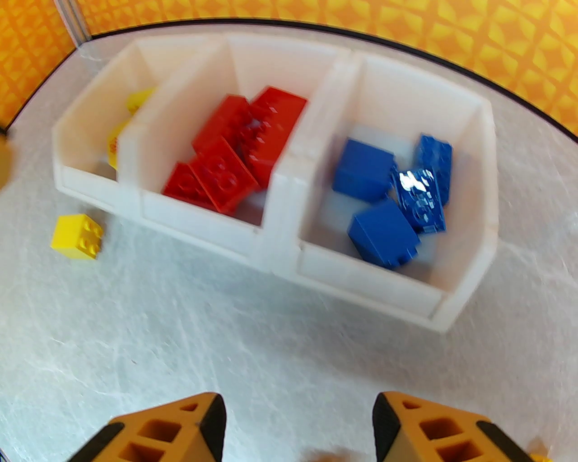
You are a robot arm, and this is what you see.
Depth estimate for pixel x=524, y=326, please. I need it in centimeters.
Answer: 19.4 centimeters
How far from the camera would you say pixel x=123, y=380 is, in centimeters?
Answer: 19.3 centimeters
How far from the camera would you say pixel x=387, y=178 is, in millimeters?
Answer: 205 millimeters
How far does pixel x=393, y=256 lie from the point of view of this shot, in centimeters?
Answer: 18.5 centimeters
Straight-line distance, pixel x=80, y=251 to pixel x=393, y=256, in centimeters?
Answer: 24.5 centimeters
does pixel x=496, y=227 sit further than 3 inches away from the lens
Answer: yes
